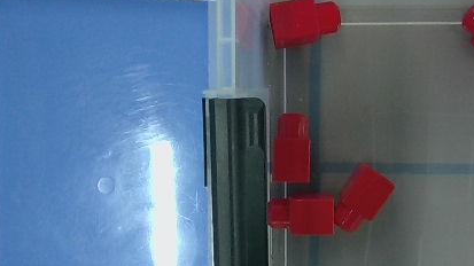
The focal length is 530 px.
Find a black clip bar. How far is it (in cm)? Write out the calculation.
Location: (239, 240)
Endpoints: (212, 243), (267, 242)
Apparent size = sqrt((267 - 212)^2 + (243 - 242)^2) = 55 px
True size ≈ 3.3 cm
Distance = focal length * true size / apparent size = 530 * 3.3 / 55 = 31.8 cm
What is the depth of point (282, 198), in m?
0.455
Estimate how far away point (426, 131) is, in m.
0.473
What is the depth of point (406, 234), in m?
0.482
